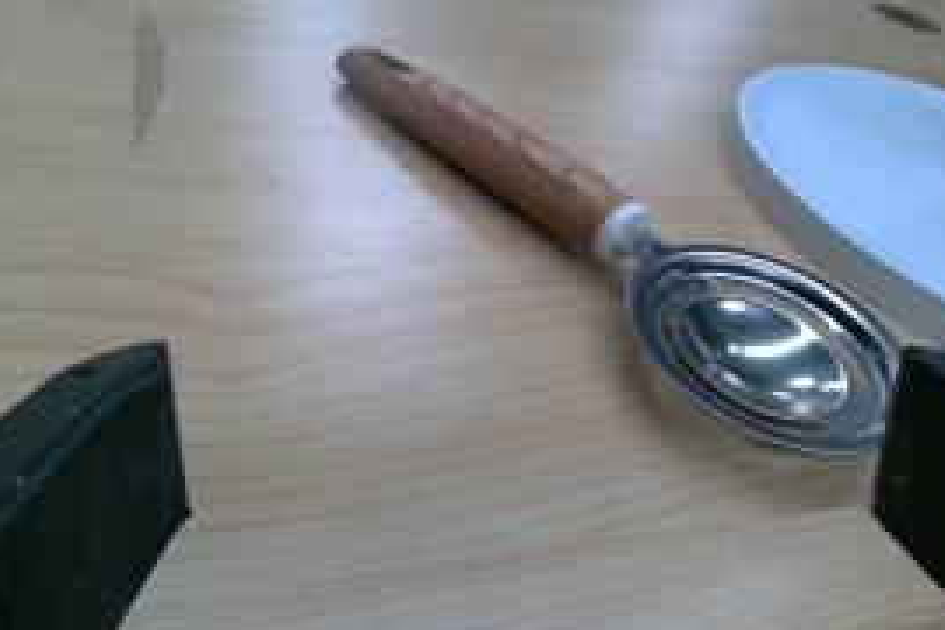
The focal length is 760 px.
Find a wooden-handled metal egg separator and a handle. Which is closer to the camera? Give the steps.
Wooden-handled metal egg separator: at (775, 351), depth ≈ 18.1 cm
Handle: at (561, 194), depth ≈ 20.5 cm
Compare the depths: 18.1 < 20.5
Closer to the camera: wooden-handled metal egg separator
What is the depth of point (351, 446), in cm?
15.0
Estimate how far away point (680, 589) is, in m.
0.142
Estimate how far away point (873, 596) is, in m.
0.151
